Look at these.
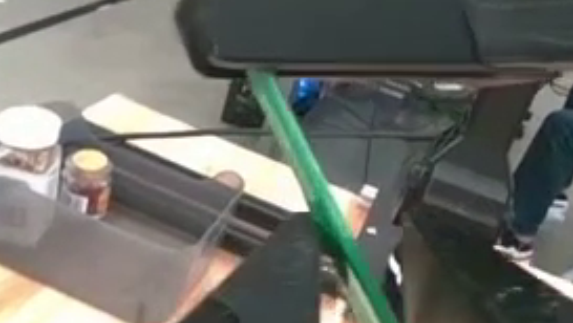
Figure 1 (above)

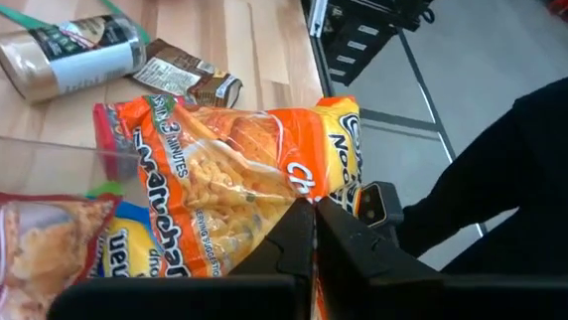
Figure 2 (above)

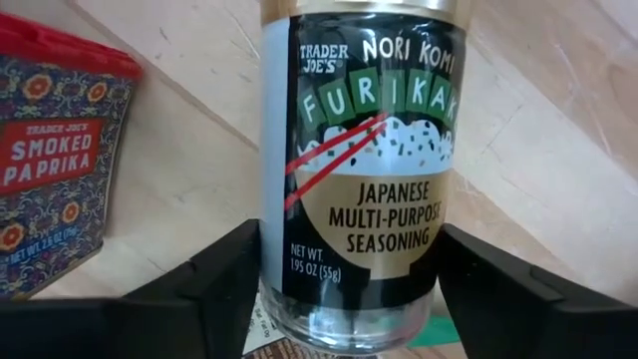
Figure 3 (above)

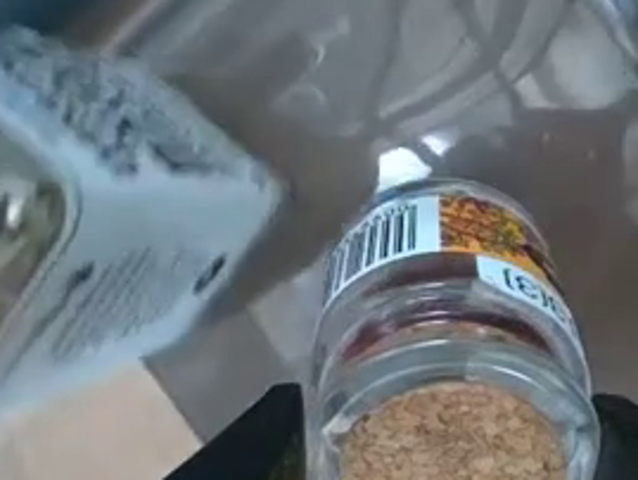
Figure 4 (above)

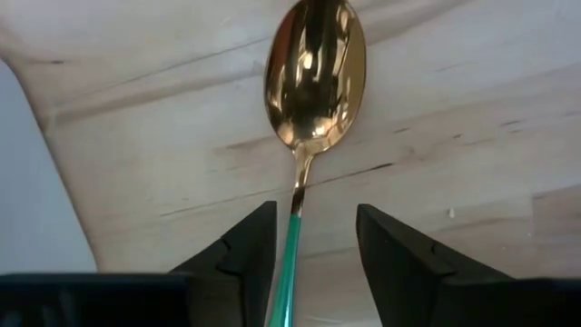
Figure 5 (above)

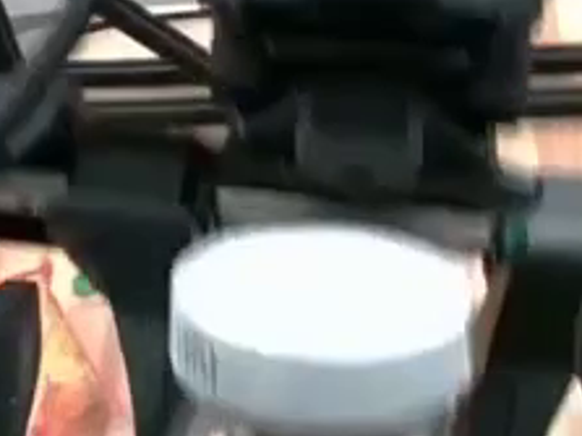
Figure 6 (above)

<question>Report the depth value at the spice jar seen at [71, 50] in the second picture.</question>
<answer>27.4 centimeters.</answer>
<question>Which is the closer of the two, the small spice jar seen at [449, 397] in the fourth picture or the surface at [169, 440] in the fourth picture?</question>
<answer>The small spice jar seen at [449, 397] in the fourth picture.</answer>
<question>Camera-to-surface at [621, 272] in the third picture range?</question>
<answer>14.2 centimeters.</answer>
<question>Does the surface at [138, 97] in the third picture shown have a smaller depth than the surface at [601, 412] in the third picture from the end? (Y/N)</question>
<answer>N.</answer>
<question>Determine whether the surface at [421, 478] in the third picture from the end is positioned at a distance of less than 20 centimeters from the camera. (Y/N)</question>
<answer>Y.</answer>
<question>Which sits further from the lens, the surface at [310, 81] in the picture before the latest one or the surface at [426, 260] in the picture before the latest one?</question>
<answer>The surface at [310, 81] in the picture before the latest one.</answer>
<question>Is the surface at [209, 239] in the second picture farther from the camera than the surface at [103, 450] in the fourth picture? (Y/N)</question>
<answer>N.</answer>
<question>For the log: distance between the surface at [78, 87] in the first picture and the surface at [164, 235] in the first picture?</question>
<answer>232.8 centimeters.</answer>
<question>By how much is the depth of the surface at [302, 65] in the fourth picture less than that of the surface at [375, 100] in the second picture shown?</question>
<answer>158.6 centimeters.</answer>
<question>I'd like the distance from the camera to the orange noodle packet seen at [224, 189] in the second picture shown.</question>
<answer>11.6 centimeters.</answer>
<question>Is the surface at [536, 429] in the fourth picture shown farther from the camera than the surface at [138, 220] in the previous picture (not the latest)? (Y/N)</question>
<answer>N.</answer>
